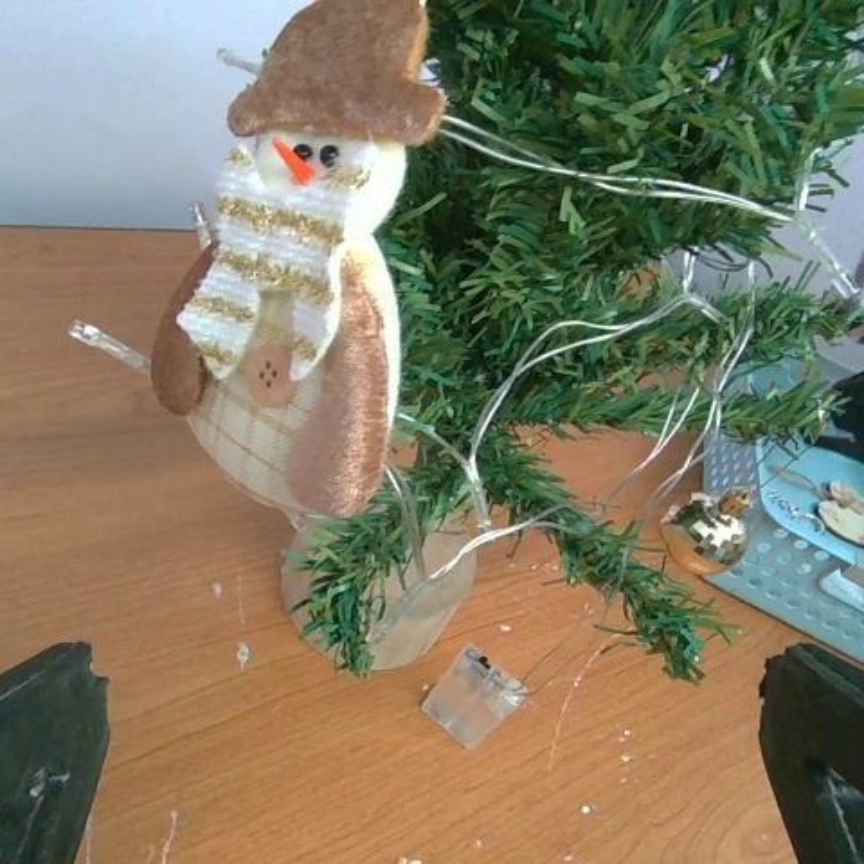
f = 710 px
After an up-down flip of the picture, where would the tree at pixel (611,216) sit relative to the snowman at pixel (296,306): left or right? right
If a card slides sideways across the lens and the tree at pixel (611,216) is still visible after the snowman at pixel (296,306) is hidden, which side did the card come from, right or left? left
